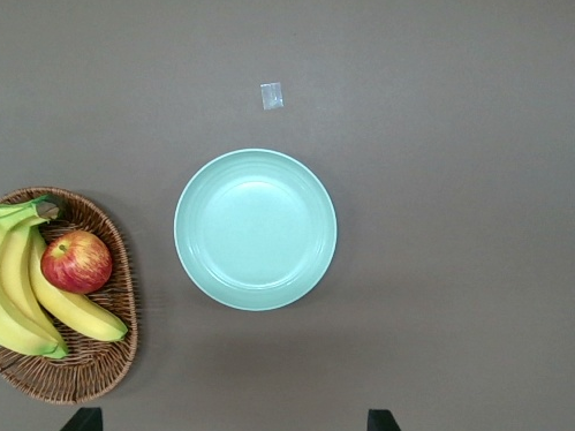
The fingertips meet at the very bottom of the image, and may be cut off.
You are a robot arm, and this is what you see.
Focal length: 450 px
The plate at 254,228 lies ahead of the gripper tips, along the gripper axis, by 404 millimeters.
